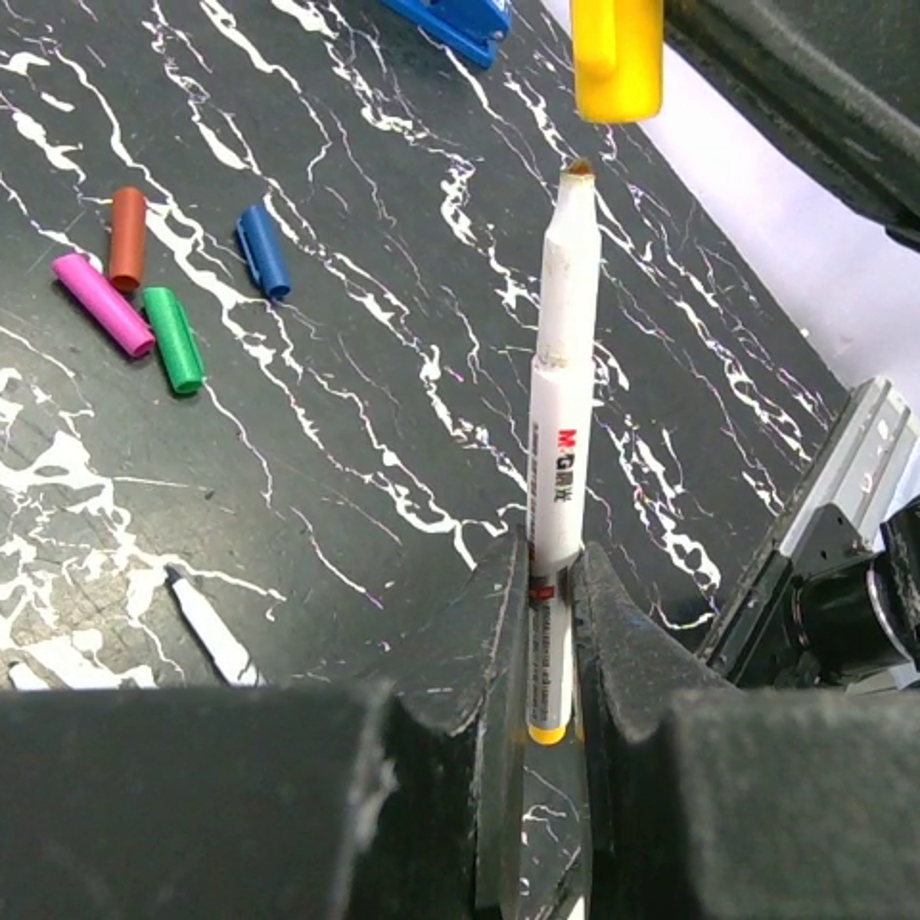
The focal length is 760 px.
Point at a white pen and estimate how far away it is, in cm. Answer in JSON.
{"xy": [562, 365], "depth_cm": 11.5}
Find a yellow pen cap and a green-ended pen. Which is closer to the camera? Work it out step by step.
Yellow pen cap: pixel (618, 33), depth ≈ 8.5 cm
Green-ended pen: pixel (165, 315), depth ≈ 28.7 cm
Compare the depths: 8.5 < 28.7
Answer: yellow pen cap
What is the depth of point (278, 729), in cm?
3.2
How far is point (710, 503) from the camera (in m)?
0.452
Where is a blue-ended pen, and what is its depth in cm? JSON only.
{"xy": [255, 225], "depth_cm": 32.9}
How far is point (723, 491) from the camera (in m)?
0.464
